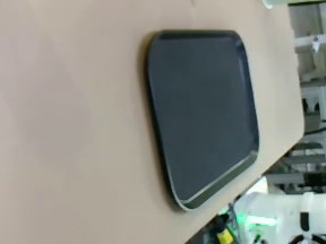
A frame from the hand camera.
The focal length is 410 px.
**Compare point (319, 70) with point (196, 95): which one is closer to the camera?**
Point (196, 95).

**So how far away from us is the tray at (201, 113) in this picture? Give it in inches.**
~26.1 inches.

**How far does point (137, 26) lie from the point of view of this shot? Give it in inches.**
~21.4 inches.

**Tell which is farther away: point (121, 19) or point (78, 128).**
Point (121, 19).

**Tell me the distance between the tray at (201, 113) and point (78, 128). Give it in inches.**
~10.7 inches.

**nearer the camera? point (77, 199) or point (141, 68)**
Point (77, 199).

